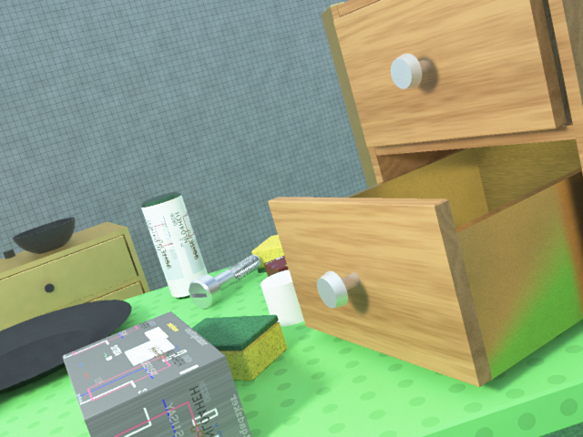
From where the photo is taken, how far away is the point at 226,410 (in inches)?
16.87

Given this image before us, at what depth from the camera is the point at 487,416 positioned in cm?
40.0

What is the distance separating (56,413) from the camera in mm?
596

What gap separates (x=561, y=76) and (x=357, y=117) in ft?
6.03

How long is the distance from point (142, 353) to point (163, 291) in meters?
0.44

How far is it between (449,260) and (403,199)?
0.175ft

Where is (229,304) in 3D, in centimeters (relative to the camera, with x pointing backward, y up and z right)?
(-76.4, -10.2, -7.4)

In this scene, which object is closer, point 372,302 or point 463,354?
point 463,354

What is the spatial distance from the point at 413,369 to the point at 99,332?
0.44 meters

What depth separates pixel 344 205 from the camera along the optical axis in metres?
0.47

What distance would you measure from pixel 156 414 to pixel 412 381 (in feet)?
0.59

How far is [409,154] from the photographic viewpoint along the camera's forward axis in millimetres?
652

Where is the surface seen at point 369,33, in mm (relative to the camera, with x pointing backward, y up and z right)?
(-559, 161, 68)

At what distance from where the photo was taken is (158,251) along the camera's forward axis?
0.84 metres

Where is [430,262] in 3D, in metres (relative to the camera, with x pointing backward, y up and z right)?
(-0.404, -0.028, 0.087)

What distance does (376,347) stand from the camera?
49.7 centimetres

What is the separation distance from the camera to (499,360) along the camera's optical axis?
417mm

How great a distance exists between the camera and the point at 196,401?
0.42m

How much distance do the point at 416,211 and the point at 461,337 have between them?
8.4 cm
